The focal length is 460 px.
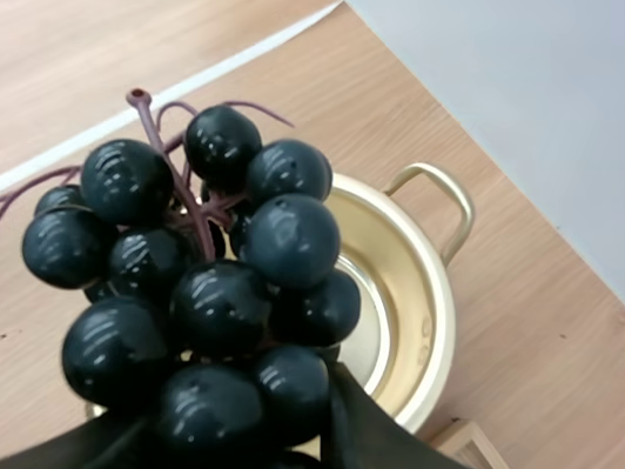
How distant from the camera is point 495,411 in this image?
0.287 m

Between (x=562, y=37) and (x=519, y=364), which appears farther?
(x=519, y=364)

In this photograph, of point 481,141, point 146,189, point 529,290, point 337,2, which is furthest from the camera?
point 337,2

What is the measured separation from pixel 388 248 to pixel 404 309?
1.39 inches

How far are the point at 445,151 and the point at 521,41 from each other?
97mm

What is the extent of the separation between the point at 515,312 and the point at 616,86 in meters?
0.151

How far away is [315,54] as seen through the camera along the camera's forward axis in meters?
0.395

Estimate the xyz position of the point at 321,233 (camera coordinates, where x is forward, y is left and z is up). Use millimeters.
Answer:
(101, -2, 0)

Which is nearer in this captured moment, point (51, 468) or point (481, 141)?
point (51, 468)

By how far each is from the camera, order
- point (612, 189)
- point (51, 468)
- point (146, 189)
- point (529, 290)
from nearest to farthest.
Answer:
point (51, 468), point (146, 189), point (612, 189), point (529, 290)

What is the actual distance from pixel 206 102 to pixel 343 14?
0.495ft

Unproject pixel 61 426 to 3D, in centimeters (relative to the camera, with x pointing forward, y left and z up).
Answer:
(26.9, 15.2, -11.6)

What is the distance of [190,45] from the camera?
392mm

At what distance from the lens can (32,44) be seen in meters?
0.384

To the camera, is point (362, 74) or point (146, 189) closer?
point (146, 189)

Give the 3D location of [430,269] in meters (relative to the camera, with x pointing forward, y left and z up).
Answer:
(0.242, -0.063, -0.019)

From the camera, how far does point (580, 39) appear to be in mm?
252

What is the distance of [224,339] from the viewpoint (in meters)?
0.094

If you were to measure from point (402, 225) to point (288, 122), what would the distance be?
156 millimetres

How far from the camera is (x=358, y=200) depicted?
0.859 ft

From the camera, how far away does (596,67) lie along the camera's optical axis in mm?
252

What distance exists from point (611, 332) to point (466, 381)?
111 millimetres

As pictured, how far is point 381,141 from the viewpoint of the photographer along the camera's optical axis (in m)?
0.363
